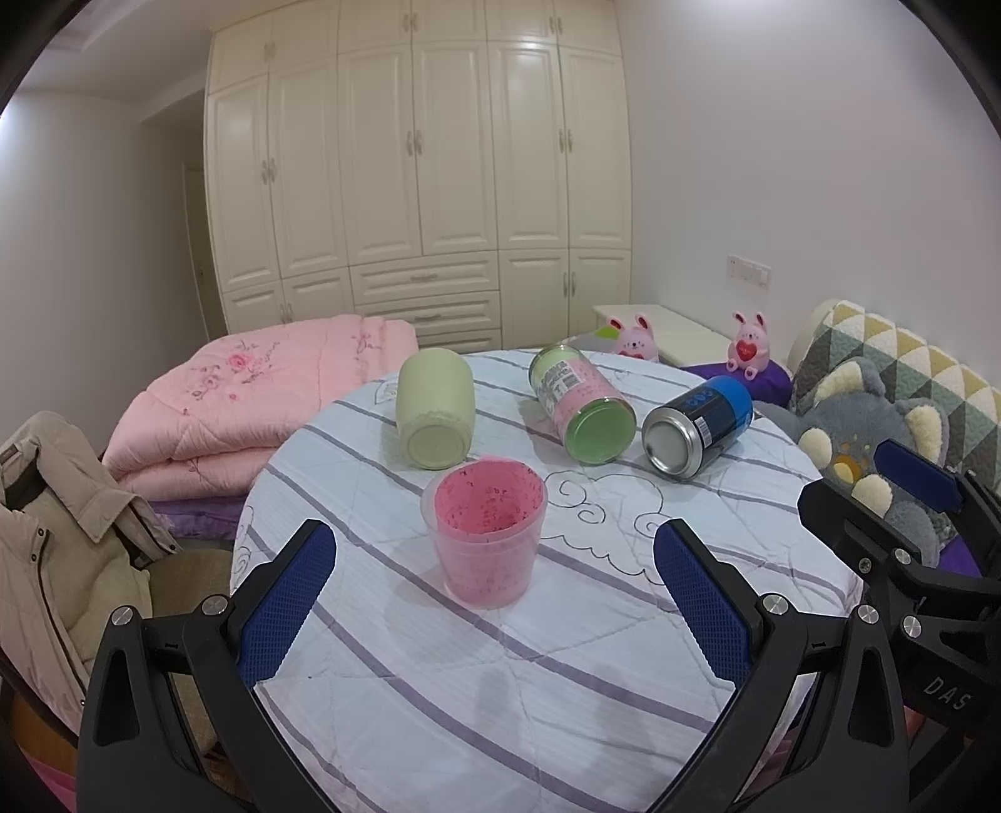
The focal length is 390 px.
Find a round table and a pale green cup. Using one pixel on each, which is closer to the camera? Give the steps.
Round table: at (501, 688), depth ≈ 15.7 cm
Pale green cup: at (435, 410), depth ≈ 31.0 cm
Compare the depths: 15.7 < 31.0
Answer: round table
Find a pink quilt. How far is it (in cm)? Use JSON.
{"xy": [251, 401], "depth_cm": 80.8}
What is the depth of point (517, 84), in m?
1.48
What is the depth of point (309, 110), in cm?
135.8
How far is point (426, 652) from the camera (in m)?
0.18
